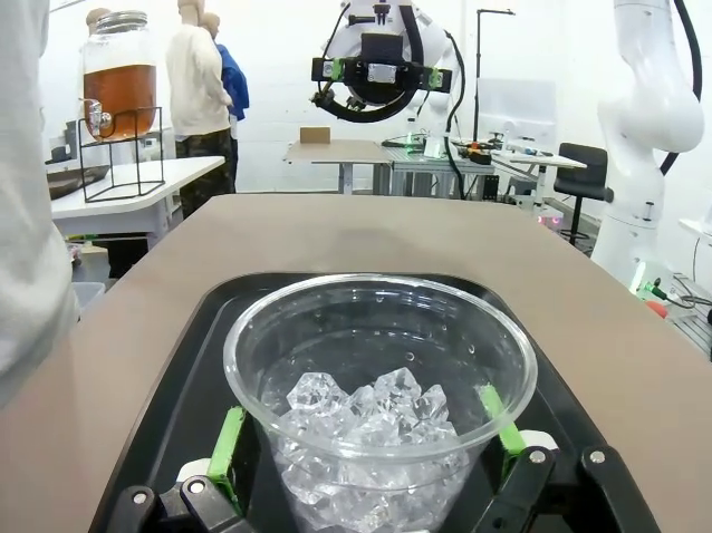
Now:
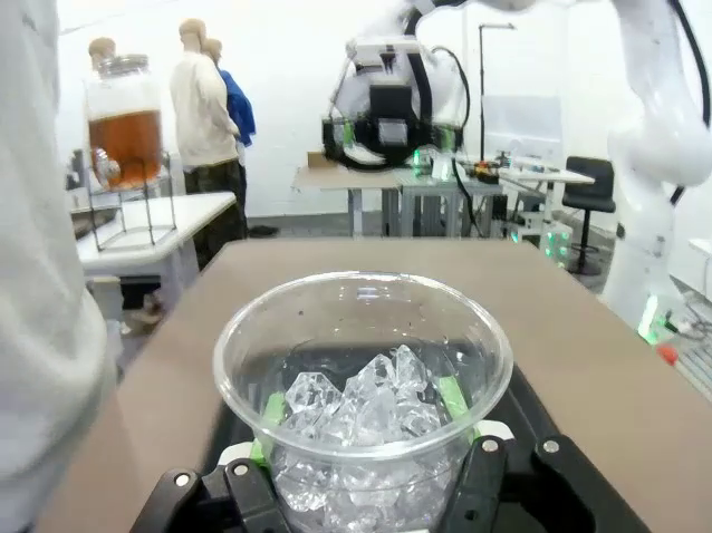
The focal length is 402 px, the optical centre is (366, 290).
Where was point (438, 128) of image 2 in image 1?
[426, 70]
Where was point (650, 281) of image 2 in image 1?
[638, 245]
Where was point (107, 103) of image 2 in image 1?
[104, 56]
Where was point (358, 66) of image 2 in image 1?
[351, 17]
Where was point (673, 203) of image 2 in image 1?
[663, 171]
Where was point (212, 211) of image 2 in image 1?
[202, 169]
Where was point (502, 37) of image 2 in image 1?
[500, 23]
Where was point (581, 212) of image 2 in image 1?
[573, 198]
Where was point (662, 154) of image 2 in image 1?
[652, 119]
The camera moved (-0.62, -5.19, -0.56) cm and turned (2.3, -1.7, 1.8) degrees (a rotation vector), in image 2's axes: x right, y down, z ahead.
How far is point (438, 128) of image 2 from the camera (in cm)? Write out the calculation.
Match in image 1: (426, 70)
Lens distortion: too large to triangulate
Depth ≈ 38.4 cm
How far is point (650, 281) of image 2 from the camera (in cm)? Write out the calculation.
Match in image 1: (638, 245)
Lens distortion: too large to triangulate
Depth ≈ 59.2 cm
